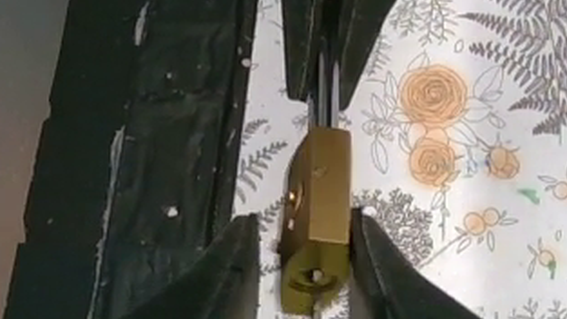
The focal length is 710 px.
1. How long is the small brass padlock at <316, 212> (cm)?
about 3.7 cm
2. How much distance separates the camera from the small brass padlock at <316, 212> (cm)?
about 12.8 cm
